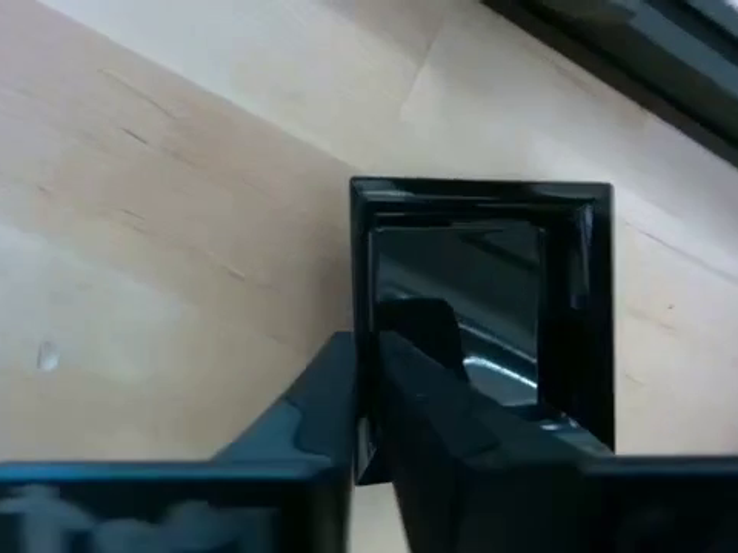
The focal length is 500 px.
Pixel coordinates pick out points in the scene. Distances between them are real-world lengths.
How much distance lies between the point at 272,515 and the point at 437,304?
86 millimetres

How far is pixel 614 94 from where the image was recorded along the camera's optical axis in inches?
5.12

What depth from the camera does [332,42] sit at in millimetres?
111

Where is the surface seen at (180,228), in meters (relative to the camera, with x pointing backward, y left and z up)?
(-0.103, 0.040, 0.010)

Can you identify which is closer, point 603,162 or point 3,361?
point 3,361

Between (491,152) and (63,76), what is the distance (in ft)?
0.313

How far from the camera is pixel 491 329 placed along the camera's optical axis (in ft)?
0.396

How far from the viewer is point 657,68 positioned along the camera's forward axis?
123 mm

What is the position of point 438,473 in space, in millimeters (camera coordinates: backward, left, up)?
(-72, -10, -28)

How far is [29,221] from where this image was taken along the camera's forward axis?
0.094m

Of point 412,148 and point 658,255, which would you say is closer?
point 412,148

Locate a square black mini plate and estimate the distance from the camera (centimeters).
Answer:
(485, 292), 12.0 centimeters

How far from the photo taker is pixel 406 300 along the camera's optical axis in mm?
115

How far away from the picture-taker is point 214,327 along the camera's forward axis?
0.344 feet

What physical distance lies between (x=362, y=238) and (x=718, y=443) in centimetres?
11.5

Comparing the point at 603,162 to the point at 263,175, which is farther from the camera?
the point at 603,162

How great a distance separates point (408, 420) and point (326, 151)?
0.061 m

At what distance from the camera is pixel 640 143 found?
0.439 ft
